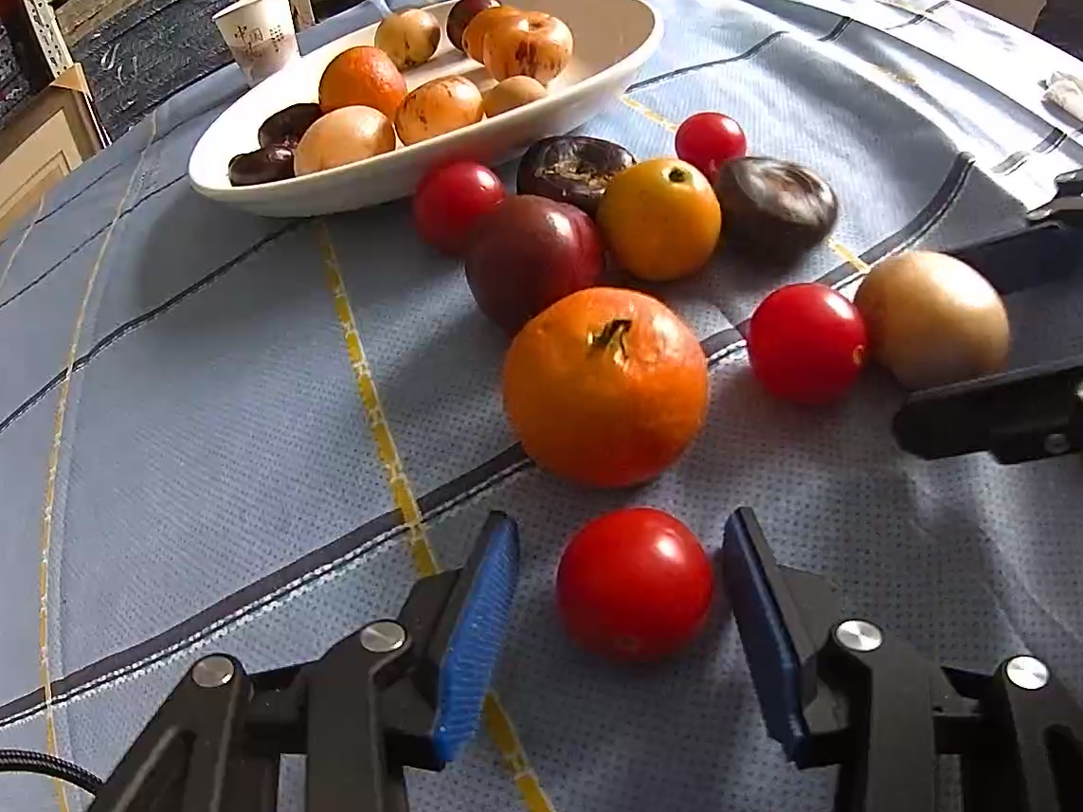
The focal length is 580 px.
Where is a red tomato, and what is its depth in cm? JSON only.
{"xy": [631, 578], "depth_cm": 9.8}
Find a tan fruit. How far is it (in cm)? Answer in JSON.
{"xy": [352, 133], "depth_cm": 20.0}
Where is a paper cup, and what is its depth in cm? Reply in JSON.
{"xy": [258, 27], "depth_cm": 34.6}
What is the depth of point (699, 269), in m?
0.182
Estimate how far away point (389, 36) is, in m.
0.298
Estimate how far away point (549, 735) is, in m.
0.102
